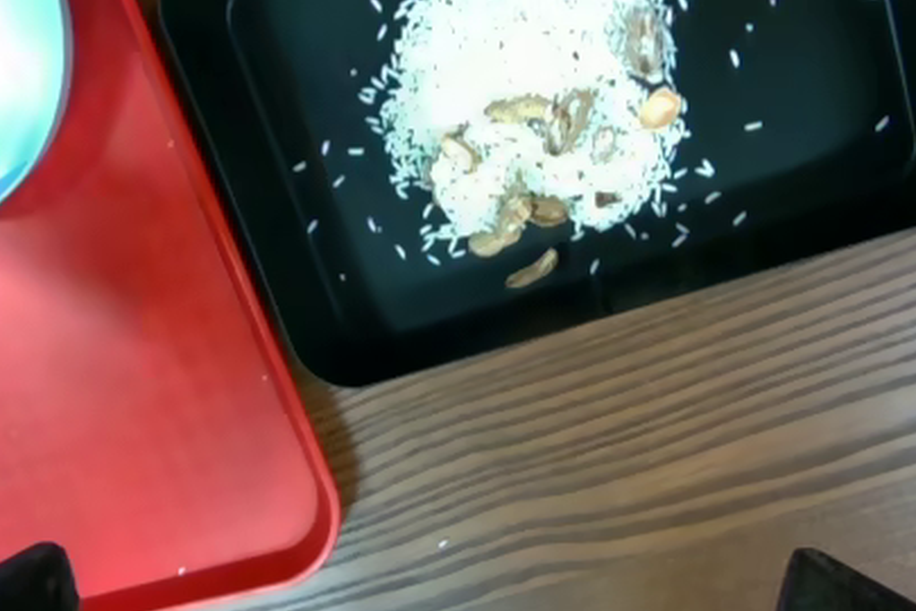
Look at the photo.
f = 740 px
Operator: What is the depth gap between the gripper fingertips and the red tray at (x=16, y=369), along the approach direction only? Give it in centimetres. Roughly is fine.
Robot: Around 26 centimetres to go.
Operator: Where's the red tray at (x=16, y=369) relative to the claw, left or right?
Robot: Left, that's it.
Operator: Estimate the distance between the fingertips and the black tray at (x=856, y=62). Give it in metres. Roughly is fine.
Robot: 0.28 metres away.
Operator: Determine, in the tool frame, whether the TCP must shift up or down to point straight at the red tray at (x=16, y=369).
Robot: It's down in the gripper's frame.
